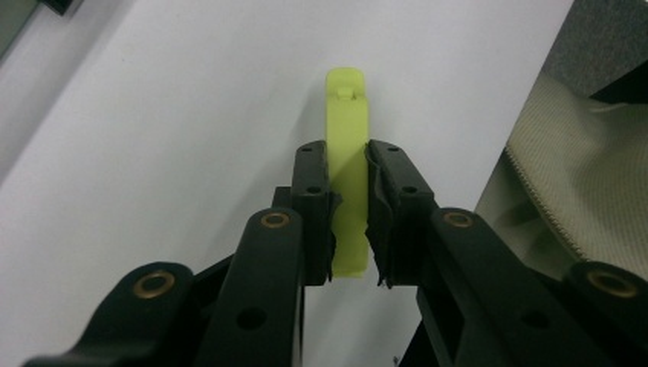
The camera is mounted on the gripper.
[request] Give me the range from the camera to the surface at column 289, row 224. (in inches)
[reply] 2.8 inches.
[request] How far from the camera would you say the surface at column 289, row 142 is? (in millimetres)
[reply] 124 millimetres.
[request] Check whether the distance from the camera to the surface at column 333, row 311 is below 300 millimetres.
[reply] Yes.
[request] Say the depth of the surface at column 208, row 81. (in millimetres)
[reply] 122 millimetres.
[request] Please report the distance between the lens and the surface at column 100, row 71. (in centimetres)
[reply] 11.9 centimetres.
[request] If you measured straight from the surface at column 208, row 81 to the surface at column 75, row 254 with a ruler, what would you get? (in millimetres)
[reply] 76 millimetres.
